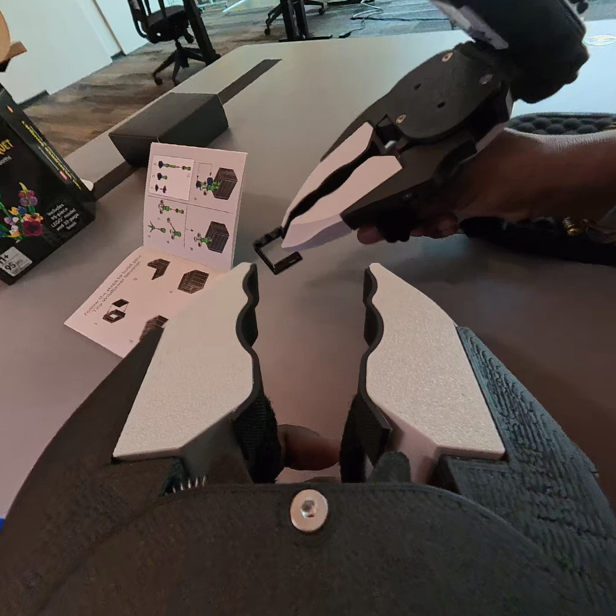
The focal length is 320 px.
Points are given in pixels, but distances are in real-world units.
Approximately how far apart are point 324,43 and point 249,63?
0.517 feet

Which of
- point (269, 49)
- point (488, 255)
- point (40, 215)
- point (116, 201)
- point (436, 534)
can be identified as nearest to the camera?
point (436, 534)

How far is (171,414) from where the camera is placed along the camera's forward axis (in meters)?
0.070

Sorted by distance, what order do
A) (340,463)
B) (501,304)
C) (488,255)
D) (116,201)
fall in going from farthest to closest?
(116,201)
(488,255)
(501,304)
(340,463)

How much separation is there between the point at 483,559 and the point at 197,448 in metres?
0.050

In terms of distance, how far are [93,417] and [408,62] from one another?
608 mm

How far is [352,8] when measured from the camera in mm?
3164

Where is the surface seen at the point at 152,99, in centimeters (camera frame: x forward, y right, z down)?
(275.5, -137.8, -186.6)

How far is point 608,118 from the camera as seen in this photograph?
0.270 meters

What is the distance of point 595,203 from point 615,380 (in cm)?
9.8

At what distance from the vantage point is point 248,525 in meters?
0.050

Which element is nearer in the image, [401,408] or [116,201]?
[401,408]

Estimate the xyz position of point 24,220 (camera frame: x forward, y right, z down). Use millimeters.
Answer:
(332, -295, -92)

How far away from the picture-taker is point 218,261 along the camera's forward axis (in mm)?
285

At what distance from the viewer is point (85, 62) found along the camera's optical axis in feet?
12.068

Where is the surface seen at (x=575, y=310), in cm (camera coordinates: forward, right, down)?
(20.0, 16.9, 0.1)

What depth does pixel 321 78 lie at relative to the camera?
0.508 metres

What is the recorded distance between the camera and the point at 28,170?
320mm

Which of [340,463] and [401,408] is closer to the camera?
[401,408]

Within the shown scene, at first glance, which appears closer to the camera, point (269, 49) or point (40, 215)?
point (40, 215)

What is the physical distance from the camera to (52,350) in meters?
0.275

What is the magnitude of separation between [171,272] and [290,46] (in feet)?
2.098

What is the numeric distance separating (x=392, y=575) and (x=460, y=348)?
55 mm
